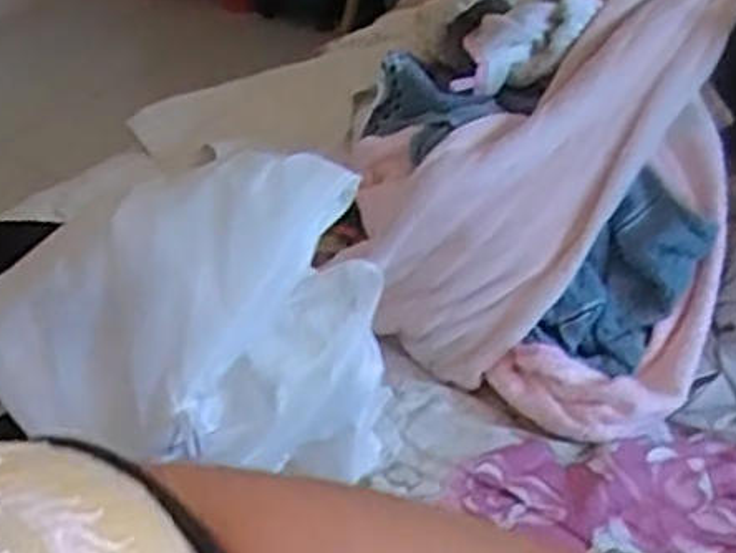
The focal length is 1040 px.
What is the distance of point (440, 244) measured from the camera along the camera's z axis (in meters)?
0.710

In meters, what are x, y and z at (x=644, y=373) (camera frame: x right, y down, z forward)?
(0.191, 0.067, 0.721)

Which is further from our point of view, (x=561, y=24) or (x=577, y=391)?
(x=561, y=24)

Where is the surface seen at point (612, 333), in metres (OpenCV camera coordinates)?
(0.168, 0.039, 0.718)

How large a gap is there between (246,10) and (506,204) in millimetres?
1926

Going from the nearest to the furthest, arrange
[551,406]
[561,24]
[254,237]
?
1. [254,237]
2. [551,406]
3. [561,24]

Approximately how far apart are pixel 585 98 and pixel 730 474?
27.9 cm

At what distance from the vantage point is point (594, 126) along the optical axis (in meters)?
0.743

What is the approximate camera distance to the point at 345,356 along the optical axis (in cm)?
60.6

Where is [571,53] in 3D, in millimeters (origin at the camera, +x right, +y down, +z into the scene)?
(153, -168, 782)

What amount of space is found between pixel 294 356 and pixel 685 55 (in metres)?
0.393

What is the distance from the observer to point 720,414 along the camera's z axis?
0.696 metres

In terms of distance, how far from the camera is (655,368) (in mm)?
718

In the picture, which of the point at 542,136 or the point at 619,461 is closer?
the point at 619,461

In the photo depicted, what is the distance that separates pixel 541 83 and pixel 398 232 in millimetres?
181

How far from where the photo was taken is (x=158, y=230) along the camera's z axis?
0.611 meters

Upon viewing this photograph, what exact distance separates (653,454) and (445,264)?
184mm

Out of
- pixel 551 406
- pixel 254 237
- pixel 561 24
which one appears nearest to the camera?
pixel 254 237

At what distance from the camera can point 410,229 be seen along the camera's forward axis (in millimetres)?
713

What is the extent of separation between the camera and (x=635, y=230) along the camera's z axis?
73.1 cm

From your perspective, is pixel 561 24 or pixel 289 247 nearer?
pixel 289 247

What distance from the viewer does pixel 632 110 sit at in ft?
2.461

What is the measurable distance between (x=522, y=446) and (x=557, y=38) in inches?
12.36
